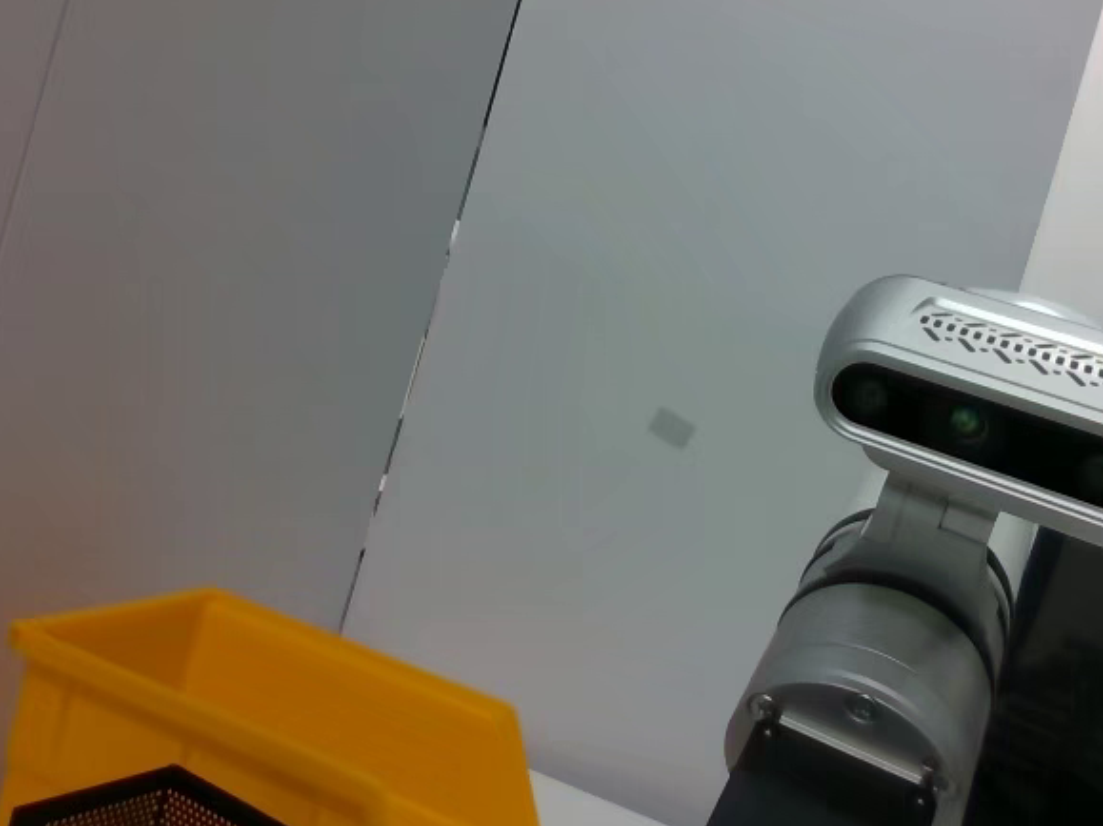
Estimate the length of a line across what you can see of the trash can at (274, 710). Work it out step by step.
True size ≈ 21.7 cm
Opposite edges: (18, 710), (511, 710)
Apparent size = 511 - 18 = 493 px
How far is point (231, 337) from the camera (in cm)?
65.4
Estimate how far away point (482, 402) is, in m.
0.865
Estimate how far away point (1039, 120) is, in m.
0.801
